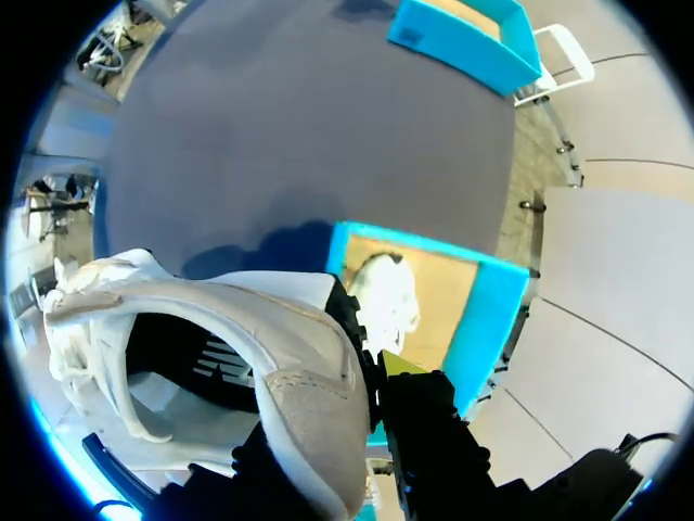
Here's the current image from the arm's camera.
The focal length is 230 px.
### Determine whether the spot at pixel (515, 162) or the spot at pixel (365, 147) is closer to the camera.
The spot at pixel (365, 147) is nearer the lens.

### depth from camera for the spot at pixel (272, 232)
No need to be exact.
I'd estimate 0.4m.

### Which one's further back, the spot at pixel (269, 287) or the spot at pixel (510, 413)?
The spot at pixel (510, 413), I'd say.

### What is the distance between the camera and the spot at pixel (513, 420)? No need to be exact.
1.2m.

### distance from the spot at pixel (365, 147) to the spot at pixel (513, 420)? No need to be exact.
Close to 2.1m.

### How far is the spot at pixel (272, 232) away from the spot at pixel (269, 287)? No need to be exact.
About 0.3m, straight-line.

